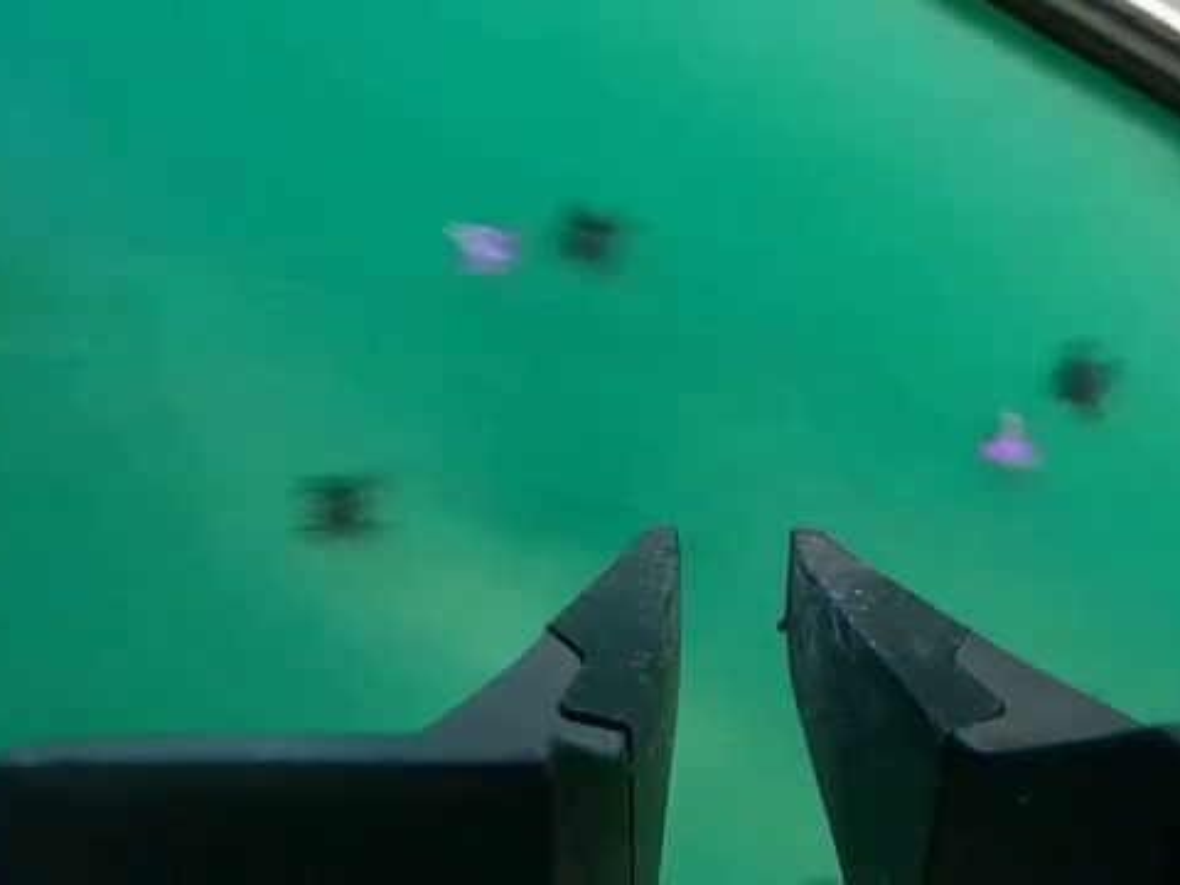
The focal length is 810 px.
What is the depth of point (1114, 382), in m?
0.341
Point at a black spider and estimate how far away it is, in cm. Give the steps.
Pixel: (338, 495)
Endpoints: (308, 508), (369, 508)
Span in pixels = 369 - 308 = 61 px
Actual span ≈ 2.3 cm
Distance from the camera = focal length · actual span / span in pixels = 810 · 2.3 / 61 = 30.5 cm
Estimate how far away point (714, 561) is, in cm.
32.2
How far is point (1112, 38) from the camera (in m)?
0.340
